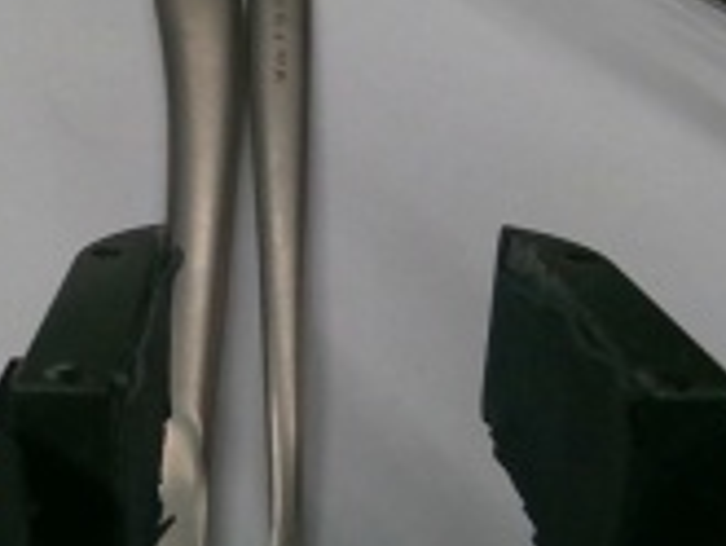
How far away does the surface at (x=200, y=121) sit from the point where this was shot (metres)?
0.177 m
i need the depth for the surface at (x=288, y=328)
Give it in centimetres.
15.8 cm
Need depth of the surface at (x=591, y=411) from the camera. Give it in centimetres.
8.0 cm
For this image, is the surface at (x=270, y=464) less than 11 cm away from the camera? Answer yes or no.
no
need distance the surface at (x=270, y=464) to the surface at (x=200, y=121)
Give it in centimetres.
6.7 cm
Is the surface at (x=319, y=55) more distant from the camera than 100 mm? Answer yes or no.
yes
